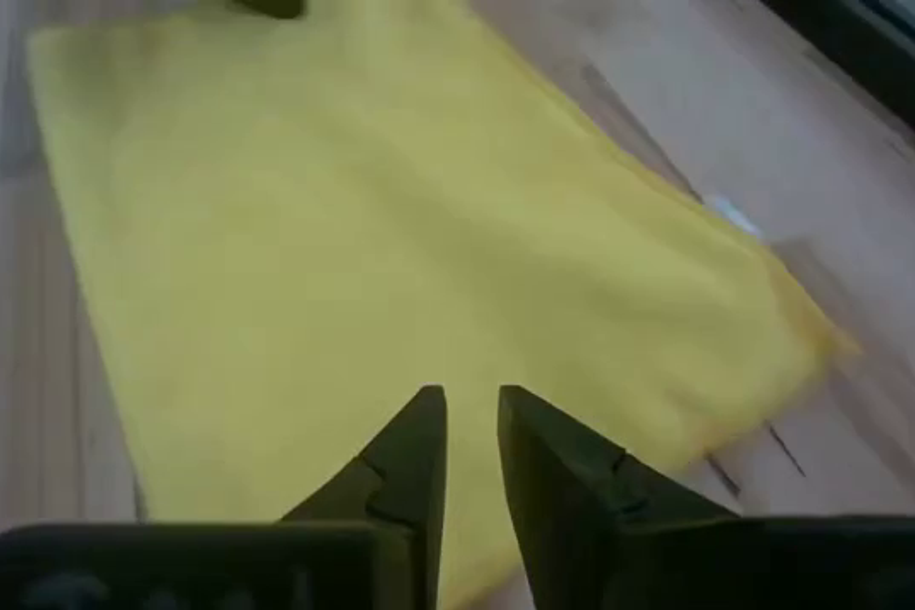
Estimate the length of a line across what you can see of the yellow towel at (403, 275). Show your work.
Real span ≈ 21.5 cm
Edge pixels: (104, 358), (687, 198)
Span in the image = √((687 − 104)² + (358 − 198)²) = 605 px
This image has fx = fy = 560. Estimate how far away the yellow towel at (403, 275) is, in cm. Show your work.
Distance from the camera = focal length × real span / span in the image = 560 × 21.5 / 605 = 19.9 cm
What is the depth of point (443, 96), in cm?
24.2
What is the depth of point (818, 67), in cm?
23.7
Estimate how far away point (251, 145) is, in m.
0.23
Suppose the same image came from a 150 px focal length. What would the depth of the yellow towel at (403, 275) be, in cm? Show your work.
Distance from the camera = focal length × real span / span in the image = 150 × 21.5 / 605 = 5.3 cm
